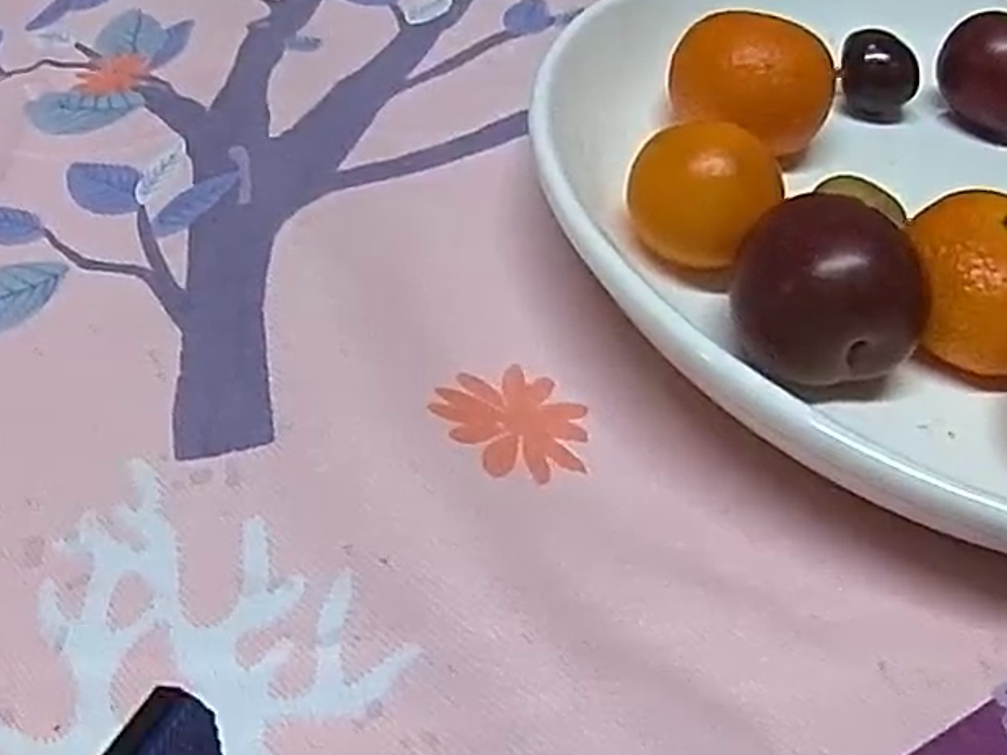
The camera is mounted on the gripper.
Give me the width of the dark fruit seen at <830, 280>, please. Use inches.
Close to 1.6 in.
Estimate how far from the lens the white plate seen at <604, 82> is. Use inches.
10.3 in from the camera.
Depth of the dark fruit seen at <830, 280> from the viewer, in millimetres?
About 189 mm from the camera.
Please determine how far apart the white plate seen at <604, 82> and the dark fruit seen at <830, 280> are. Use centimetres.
Roughly 10.7 cm.
